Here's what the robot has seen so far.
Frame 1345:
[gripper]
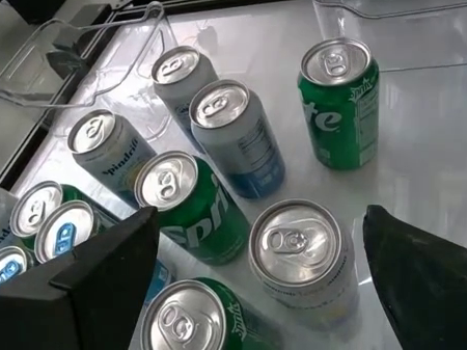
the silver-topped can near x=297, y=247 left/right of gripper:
right
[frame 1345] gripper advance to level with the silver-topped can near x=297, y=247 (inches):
3
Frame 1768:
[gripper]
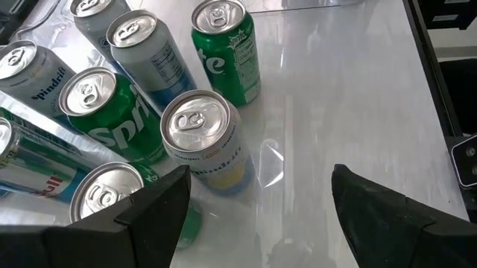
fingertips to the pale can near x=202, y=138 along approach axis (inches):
3
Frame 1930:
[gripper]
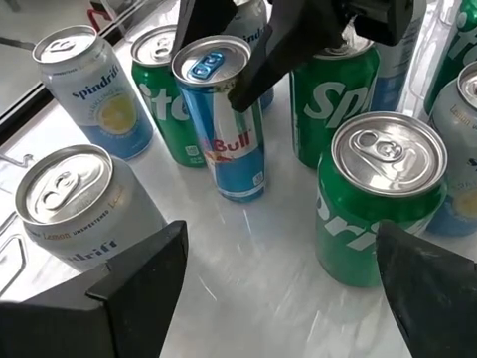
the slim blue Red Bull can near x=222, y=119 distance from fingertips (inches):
5
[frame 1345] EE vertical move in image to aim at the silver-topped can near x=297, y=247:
down
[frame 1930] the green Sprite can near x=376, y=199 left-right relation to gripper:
right
